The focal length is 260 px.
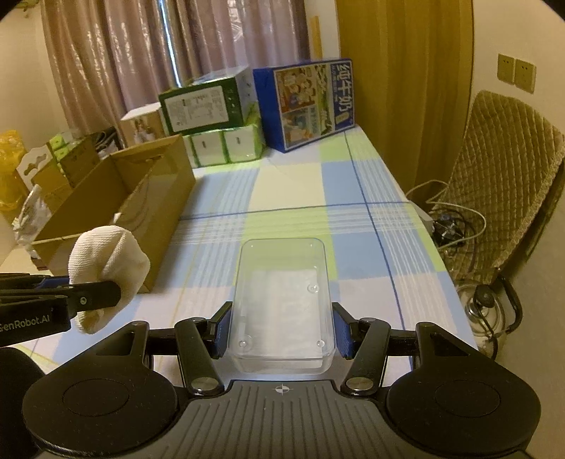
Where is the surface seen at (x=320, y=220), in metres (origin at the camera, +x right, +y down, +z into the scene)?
(0.068, -0.042, 0.456)

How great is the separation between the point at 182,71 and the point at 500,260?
1.804m

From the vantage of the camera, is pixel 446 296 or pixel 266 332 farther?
pixel 446 296

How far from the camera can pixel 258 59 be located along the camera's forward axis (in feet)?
4.235

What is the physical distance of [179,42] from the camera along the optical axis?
1.145 m

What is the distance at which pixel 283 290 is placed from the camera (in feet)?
0.447

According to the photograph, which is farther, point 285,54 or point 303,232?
point 285,54

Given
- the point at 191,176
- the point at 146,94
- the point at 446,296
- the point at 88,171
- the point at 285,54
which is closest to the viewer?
the point at 446,296

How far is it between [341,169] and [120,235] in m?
0.513

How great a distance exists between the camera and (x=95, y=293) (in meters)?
0.149

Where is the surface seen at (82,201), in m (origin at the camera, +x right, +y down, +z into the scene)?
(-0.430, -0.094, 0.447)

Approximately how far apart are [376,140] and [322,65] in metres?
0.366

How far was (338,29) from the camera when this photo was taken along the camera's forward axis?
1.911 ft

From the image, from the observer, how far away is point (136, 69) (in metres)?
1.248

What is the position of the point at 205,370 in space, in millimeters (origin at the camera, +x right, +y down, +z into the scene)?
(-21, 34, 64)

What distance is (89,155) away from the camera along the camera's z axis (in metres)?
1.192

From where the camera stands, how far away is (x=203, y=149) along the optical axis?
0.635 meters

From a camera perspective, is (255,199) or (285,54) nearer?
(255,199)

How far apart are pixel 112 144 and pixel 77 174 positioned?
0.454 meters

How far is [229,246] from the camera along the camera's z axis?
437 mm

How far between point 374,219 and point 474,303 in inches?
11.18

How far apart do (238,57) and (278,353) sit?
5.390ft

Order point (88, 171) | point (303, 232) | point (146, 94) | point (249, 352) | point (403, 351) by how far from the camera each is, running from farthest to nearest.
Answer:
1. point (146, 94)
2. point (88, 171)
3. point (303, 232)
4. point (249, 352)
5. point (403, 351)
